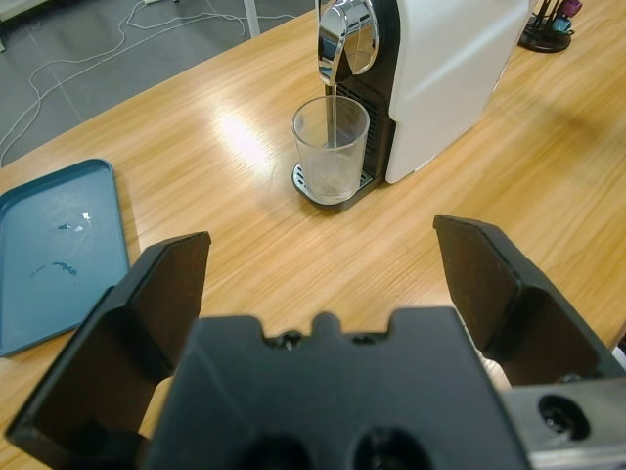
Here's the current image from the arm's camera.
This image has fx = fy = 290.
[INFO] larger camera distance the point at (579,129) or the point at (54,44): the point at (54,44)
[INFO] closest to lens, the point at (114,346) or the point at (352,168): the point at (114,346)
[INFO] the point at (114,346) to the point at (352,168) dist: 26.3cm
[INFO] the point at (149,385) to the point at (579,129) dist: 55.9cm
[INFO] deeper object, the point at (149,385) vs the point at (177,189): the point at (177,189)
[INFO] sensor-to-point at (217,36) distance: 195.5cm
